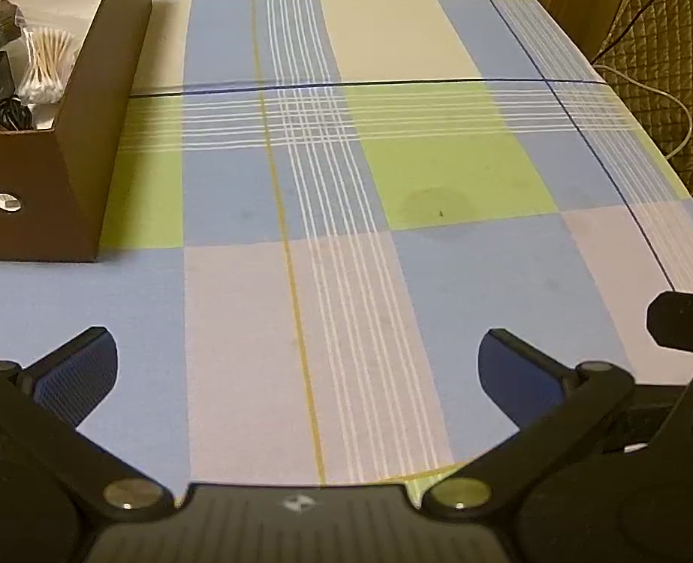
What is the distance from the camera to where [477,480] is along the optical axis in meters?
0.068

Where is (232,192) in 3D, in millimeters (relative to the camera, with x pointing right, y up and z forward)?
(-85, 65, 406)

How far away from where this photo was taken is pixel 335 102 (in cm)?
47.8

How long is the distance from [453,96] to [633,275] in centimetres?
23.5

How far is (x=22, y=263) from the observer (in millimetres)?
341

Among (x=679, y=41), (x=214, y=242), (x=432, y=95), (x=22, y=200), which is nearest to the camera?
(x=22, y=200)

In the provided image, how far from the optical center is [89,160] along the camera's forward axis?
0.326 m

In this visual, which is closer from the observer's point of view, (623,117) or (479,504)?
(479,504)

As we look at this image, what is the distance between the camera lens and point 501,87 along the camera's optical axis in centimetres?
52.2

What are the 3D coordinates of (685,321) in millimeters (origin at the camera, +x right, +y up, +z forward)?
(116, -18, 167)

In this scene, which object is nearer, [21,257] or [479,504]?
[479,504]

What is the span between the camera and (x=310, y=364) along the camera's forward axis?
1.100ft

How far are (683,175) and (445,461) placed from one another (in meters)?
0.845

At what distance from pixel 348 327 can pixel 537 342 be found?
12.9 cm

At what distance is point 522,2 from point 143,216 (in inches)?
21.80

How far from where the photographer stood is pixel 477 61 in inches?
21.42

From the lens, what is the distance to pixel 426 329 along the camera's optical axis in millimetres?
360

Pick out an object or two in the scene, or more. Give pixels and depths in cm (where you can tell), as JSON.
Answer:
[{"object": "checked tablecloth", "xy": [389, 141], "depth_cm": 45.8}, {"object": "cord", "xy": [13, 115]}]
